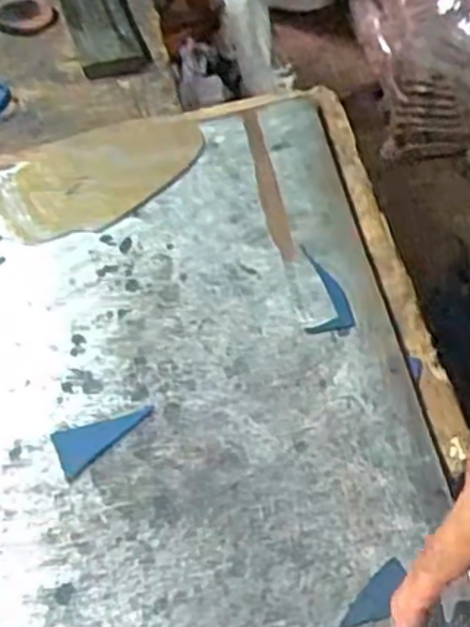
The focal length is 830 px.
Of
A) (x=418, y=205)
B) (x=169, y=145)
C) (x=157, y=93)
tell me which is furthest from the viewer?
(x=418, y=205)

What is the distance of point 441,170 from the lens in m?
1.812

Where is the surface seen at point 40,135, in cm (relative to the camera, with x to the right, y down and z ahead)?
(-15.4, -14.1, 67.4)

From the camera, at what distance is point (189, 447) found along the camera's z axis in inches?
17.96

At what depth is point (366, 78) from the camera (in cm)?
211.2

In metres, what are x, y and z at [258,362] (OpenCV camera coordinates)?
(0.014, 0.028, 0.482)

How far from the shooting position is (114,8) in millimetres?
751

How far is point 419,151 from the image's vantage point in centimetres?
182.2

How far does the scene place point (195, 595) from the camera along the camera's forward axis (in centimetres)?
40.7

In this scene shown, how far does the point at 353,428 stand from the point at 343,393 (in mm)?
23

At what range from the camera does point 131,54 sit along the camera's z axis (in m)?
0.705

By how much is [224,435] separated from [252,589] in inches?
3.42

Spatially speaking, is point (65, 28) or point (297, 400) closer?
point (297, 400)

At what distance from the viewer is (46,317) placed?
523 mm

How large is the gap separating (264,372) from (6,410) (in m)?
0.149

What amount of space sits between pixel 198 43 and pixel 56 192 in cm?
66.7

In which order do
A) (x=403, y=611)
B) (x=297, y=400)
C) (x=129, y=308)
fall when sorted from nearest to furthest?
(x=403, y=611) → (x=297, y=400) → (x=129, y=308)

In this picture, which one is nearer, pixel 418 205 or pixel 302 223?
pixel 302 223

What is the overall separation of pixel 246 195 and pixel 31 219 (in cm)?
14.6

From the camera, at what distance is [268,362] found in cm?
48.1

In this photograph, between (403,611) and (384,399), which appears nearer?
(403,611)

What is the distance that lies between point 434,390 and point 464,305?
1.210 meters

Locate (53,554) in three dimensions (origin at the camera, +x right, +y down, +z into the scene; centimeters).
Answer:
(-9.2, 12.2, 42.9)
